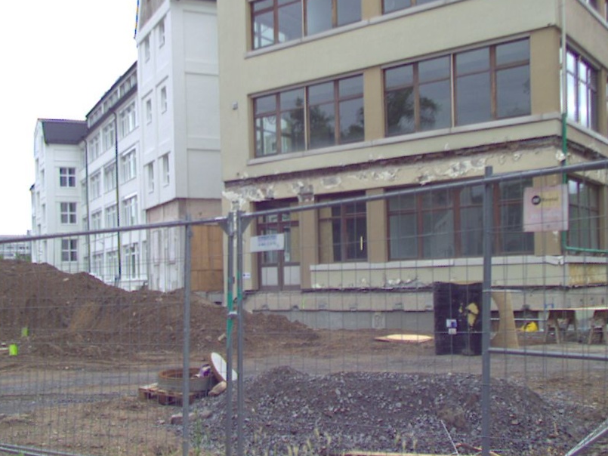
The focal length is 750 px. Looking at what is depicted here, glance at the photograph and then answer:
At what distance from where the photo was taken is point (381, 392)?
7582mm

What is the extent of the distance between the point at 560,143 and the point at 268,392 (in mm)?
18523

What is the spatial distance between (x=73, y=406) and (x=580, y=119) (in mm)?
22196

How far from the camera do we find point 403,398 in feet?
24.4

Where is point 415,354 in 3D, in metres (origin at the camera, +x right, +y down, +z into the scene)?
(2.34, 2.64, 16.25)

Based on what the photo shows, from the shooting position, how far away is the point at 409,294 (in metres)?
26.3

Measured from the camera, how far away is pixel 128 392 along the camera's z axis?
425 inches

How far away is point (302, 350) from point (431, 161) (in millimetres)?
11323

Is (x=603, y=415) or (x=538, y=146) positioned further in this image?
(x=538, y=146)

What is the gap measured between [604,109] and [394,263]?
9.84m

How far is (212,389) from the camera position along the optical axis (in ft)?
30.4

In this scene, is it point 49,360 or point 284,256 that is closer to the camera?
point 49,360

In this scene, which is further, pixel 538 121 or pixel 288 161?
pixel 288 161

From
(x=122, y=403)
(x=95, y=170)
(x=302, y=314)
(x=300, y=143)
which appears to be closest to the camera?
(x=122, y=403)

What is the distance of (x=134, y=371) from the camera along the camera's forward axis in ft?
46.1

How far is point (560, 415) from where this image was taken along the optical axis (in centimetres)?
776

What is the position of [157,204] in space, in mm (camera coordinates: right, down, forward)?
(-8796, -1367, 44759)

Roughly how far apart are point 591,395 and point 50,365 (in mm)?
9489

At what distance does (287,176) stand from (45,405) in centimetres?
2026

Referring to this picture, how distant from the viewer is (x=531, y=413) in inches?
284

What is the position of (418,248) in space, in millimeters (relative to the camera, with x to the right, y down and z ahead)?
(3855, 730, 26311)

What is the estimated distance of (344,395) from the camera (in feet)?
25.2

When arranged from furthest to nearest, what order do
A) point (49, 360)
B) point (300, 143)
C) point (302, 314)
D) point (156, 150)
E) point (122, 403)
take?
point (156, 150) > point (300, 143) > point (302, 314) > point (49, 360) > point (122, 403)
